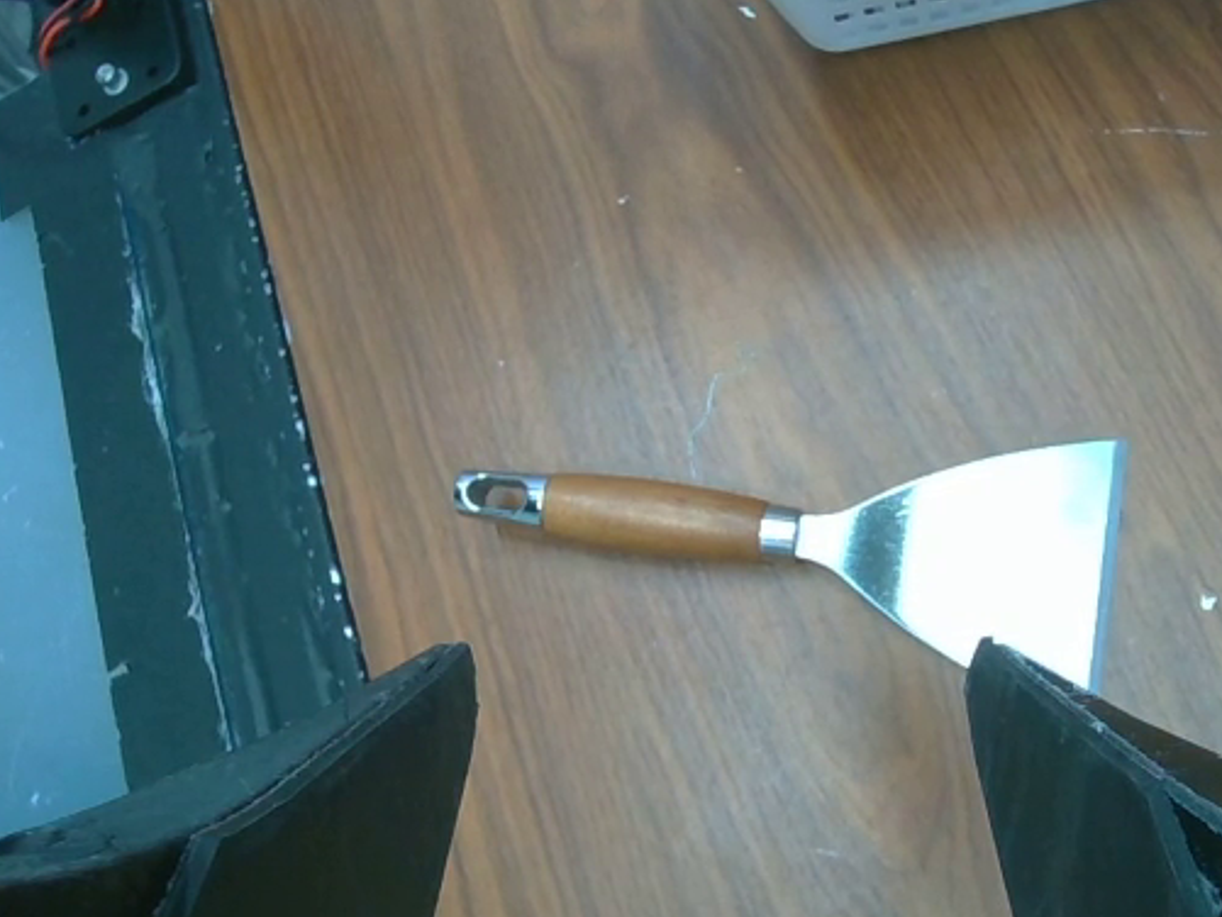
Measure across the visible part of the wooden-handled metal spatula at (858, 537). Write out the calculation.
Physical size ≈ 22.3 cm
Edge pixels: (454, 494), (1111, 565)
Size in the image = √((1111 − 454)² + (565 − 494)²) = 661 px
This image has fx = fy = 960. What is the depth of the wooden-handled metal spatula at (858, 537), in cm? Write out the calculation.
Depth = focal length × physical size ÷ size in the image = 960 × 22.3 ÷ 661 = 32.4 cm
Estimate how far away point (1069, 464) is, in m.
0.31
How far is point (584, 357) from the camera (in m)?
0.36
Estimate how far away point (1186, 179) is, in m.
0.32
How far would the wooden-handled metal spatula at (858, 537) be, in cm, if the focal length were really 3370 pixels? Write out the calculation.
Depth = focal length × physical size ÷ size in the image = 3370 × 22.3 ÷ 661 = 113.7 cm
